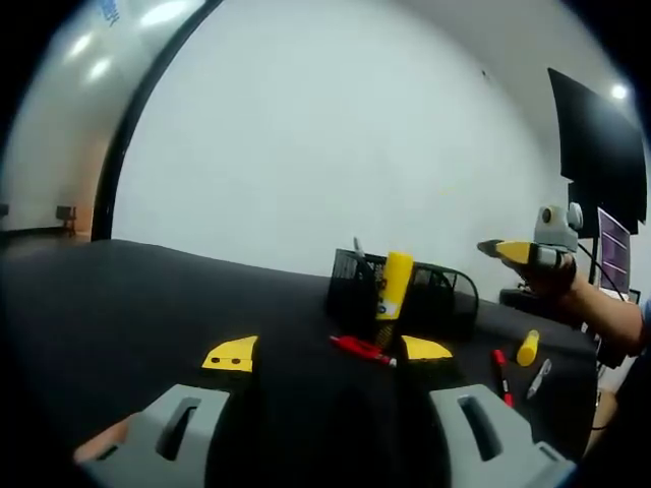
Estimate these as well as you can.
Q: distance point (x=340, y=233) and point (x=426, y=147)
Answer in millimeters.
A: 503
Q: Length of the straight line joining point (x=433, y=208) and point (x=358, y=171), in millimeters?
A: 350
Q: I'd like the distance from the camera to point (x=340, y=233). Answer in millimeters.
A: 648
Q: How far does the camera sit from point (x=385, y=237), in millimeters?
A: 705
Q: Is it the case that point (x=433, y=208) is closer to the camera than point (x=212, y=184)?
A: No.
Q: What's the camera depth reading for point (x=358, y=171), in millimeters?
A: 647
